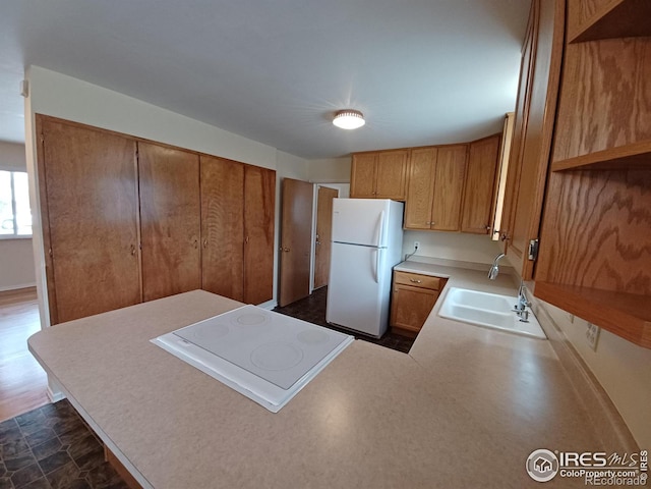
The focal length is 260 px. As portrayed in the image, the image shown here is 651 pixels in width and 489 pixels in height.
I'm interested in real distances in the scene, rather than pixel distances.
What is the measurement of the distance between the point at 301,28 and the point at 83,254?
7.03 feet

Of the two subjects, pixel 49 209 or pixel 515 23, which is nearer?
pixel 515 23

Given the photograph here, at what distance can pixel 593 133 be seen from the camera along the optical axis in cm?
53

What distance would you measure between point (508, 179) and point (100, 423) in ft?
5.25

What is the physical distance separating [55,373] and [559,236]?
5.02 ft

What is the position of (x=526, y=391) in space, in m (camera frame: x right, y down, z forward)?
(0.70, 0.51, 0.89)

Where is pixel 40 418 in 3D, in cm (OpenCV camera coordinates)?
(-197, 120, 177)

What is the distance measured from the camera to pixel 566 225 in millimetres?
567

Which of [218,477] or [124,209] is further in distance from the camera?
[124,209]

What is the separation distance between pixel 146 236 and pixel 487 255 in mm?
3550

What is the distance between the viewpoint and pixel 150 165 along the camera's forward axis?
2.25m

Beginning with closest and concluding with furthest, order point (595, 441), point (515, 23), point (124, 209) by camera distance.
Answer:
point (595, 441) < point (515, 23) < point (124, 209)

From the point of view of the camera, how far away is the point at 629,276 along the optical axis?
0.51 m

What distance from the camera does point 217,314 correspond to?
141 cm

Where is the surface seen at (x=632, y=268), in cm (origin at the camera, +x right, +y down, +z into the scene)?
(61, 5, 51)

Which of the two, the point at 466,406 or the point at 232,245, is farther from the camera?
the point at 232,245

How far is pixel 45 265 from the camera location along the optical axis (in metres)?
1.76

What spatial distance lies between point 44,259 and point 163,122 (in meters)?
1.41

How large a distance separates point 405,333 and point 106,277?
3044 millimetres

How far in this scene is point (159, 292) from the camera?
2412mm

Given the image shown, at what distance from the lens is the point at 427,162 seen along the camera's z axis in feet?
9.90

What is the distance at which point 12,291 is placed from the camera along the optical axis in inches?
159

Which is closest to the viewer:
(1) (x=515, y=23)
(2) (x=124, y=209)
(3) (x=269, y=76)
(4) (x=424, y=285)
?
(1) (x=515, y=23)
